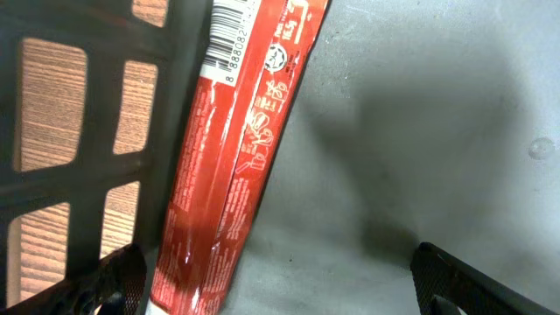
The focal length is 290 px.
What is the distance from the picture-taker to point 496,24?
81mm

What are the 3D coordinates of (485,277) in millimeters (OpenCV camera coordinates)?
(50, 29, 69)

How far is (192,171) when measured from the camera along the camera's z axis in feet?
0.294

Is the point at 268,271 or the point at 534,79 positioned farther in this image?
the point at 268,271

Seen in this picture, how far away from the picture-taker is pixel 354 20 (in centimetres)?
8.5

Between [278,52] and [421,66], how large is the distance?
0.143 feet

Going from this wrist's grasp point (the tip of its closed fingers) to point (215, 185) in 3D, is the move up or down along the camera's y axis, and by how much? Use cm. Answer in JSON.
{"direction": "up", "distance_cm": 2.5}

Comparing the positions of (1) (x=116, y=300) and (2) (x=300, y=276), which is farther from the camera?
(2) (x=300, y=276)

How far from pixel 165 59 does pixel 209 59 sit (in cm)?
1.5

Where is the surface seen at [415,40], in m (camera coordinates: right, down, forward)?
(0.041, -0.035, 0.085)

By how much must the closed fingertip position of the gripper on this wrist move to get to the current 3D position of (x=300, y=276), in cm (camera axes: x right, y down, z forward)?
(0.8, 1.0, 1.0)

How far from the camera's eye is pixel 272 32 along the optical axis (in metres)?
0.081

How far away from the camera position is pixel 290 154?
96 mm

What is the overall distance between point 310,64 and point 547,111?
71mm

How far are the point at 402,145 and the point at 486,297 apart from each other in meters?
0.046

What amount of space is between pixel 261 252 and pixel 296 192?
28mm

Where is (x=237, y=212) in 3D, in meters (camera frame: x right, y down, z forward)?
(-0.014, 0.018, 0.093)

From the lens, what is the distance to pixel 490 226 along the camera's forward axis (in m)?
0.091

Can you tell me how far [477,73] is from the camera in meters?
0.084

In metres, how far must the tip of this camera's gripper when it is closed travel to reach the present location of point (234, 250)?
0.015

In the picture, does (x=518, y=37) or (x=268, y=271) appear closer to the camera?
(x=518, y=37)

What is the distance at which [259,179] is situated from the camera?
0.092m

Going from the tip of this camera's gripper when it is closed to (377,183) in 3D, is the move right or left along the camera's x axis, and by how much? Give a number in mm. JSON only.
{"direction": "right", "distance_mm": 33}

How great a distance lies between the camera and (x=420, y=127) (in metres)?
0.089

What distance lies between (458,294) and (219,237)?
7.0cm
